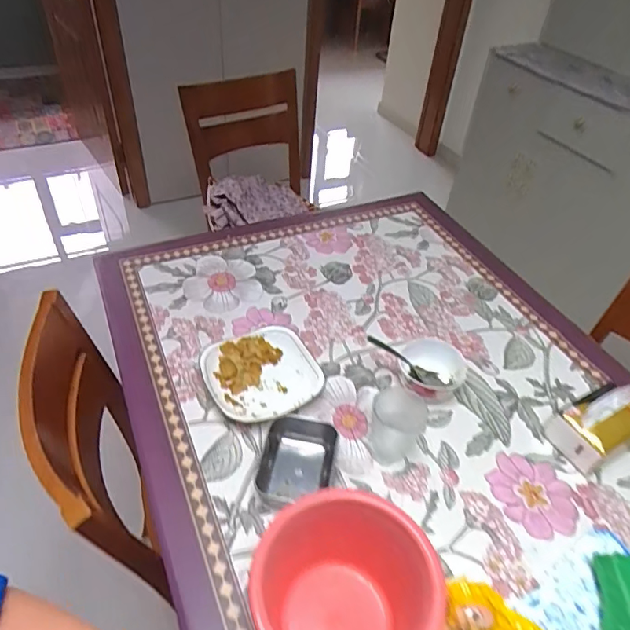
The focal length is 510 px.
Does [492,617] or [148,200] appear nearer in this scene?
[492,617]

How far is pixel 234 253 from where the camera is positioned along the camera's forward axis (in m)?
1.08

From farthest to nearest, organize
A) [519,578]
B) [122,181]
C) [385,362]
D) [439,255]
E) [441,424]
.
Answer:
[122,181] → [439,255] → [385,362] → [441,424] → [519,578]

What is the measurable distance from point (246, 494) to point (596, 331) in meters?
0.91

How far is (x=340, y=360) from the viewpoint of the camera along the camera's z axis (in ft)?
2.92

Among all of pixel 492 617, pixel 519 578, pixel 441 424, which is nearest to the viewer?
pixel 492 617

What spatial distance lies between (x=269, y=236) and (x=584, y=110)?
4.074 ft

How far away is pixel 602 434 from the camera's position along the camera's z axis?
73.9cm

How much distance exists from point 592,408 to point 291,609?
1.657 ft

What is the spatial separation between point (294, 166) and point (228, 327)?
973 mm

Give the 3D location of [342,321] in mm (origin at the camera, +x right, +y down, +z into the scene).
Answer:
(53, 13, 963)

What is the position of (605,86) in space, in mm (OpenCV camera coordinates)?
(940, -741, 1641)

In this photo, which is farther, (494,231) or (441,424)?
(494,231)

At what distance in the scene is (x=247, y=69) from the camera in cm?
210.9

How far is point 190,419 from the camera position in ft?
2.58

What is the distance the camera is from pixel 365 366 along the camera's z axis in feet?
2.90

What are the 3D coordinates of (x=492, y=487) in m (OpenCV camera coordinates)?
(0.258, 0.251, 0.738)

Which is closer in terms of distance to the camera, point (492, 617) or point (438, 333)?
point (492, 617)

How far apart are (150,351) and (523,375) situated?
0.65 meters

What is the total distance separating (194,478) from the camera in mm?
717

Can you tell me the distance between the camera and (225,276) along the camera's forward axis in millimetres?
1028

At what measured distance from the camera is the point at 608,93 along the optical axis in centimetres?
162.3

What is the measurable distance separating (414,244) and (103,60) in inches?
50.74
